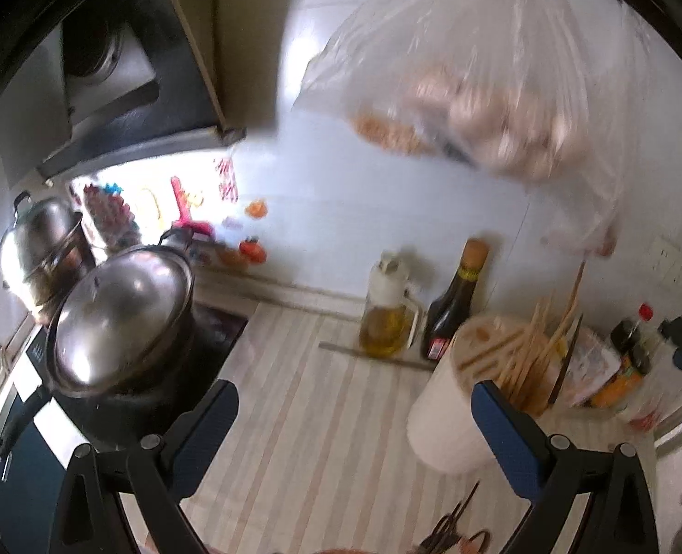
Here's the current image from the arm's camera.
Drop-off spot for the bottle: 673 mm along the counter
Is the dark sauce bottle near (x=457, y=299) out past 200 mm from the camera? Yes
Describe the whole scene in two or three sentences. This is a kitchen corner with a striped countertop, a stove with lidded cookware on the left and a range hood above it. Bottles and a pale container of sticks and utensils stand along the tiled wall, and a clear plastic bag hangs above them. Two dark gripper fingers reach in from the bottom of the view.
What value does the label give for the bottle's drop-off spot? 673 mm
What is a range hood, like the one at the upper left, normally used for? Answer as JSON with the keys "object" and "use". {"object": "range hood", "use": "drawing away smoke, steam and cooking smells"}
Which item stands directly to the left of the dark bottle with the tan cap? The clear jug of yellow liquid
